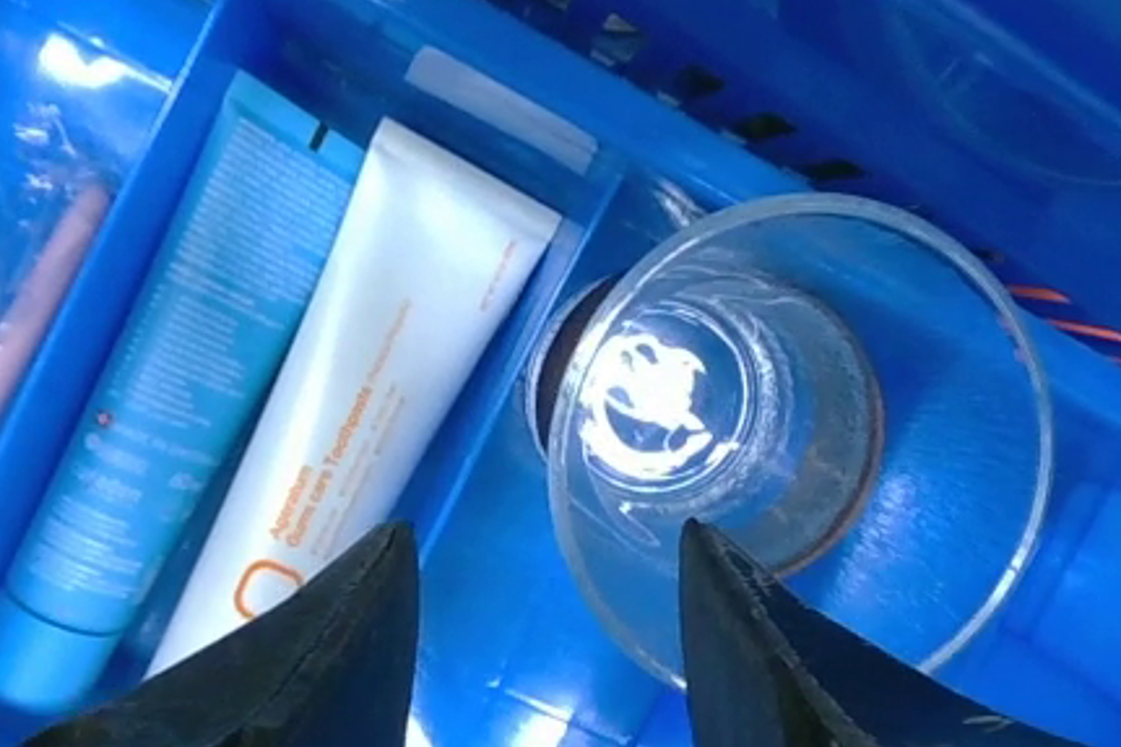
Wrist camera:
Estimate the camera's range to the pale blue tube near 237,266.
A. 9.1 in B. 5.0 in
A
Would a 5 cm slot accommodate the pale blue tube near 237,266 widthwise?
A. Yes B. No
A
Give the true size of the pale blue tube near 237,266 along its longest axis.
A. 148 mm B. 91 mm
A
